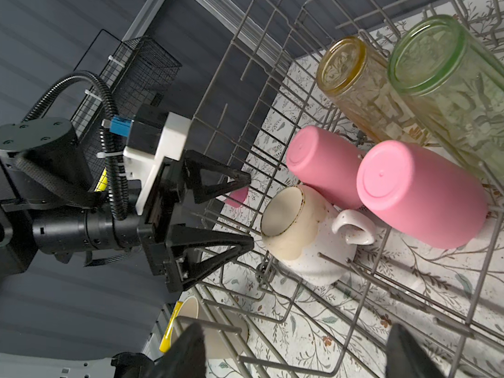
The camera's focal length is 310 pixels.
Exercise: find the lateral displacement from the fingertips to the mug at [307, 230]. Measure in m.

right 0.016

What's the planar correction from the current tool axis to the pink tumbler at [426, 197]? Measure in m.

right 0.106, down 0.046

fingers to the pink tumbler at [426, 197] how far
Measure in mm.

184

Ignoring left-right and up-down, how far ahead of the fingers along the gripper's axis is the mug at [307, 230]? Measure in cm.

20.3

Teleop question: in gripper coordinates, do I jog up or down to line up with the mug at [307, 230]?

down

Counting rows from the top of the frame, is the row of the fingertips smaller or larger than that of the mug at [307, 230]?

larger

